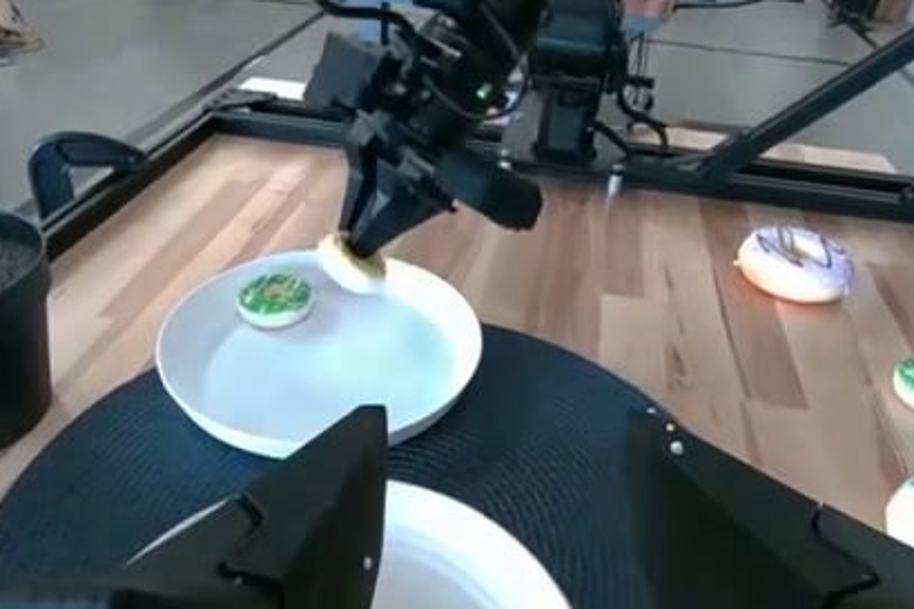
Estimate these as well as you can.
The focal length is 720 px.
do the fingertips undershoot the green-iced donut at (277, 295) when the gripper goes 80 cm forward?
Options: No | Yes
No
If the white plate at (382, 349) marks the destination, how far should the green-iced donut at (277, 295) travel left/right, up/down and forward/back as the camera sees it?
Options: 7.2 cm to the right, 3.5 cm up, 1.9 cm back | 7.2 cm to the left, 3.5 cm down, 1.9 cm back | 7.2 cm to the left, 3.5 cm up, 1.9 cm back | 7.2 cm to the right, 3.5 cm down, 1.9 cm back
7.2 cm to the right, 3.5 cm down, 1.9 cm back
